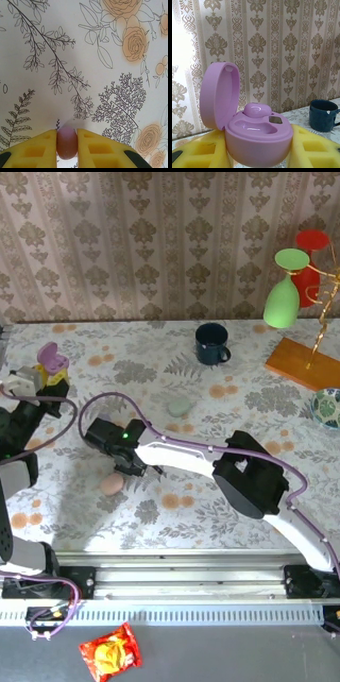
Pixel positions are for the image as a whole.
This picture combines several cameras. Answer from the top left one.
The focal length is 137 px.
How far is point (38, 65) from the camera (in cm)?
8.1
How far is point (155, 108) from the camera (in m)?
0.139
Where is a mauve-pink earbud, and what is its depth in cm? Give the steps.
Position in the image: (66, 143)
Endpoints: (67, 126), (67, 159)
Apparent size = 159 - 126 = 33 px
Real size ≈ 2.1 cm
Depth = focal length × real size / apparent size = 137 × 2.1 / 33 = 8.7 cm
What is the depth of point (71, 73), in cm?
9.1
